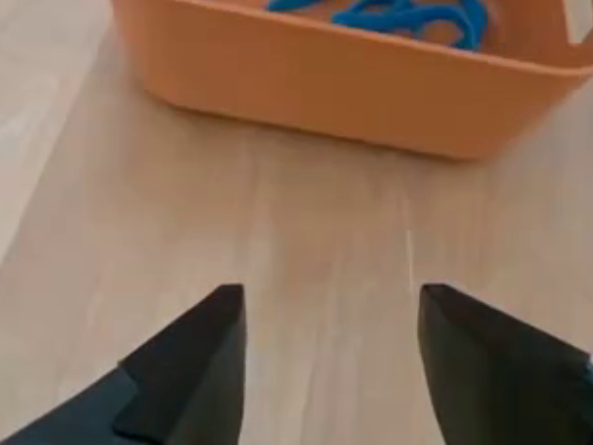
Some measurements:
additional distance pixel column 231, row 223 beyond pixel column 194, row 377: 12.4 cm
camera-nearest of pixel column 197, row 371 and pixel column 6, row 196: Pixel column 197, row 371
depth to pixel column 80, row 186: 19.2 cm
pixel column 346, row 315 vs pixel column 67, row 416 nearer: Pixel column 67, row 416
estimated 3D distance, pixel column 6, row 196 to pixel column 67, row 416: 14.3 cm
